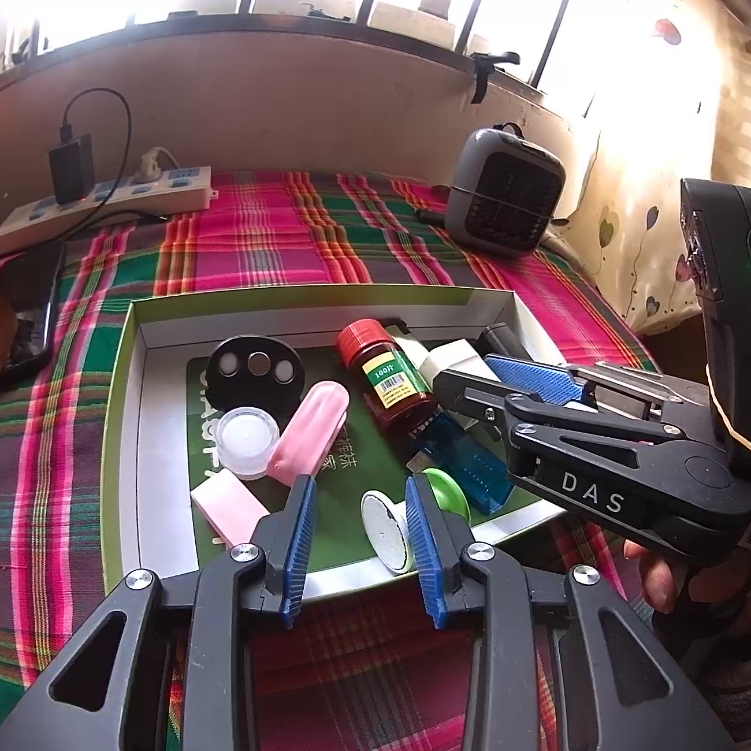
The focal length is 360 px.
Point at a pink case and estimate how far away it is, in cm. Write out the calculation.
Location: (310, 431)
Endpoints: (289, 422), (332, 445)
Span in the image = √((332 − 289)² + (445 − 422)²) = 49 px
Actual span ≈ 1.9 cm
Depth = focal length × actual span / span in the image = 360 × 1.9 / 49 = 14.0 cm
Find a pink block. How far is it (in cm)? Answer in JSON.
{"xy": [229, 506], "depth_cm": 11.4}
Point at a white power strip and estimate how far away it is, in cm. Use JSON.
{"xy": [149, 199], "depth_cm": 25.6}
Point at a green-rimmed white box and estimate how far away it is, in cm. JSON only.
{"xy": [127, 404], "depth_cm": 13.6}
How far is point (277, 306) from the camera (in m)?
0.182
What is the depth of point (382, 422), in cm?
16.3
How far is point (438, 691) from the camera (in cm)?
10.5
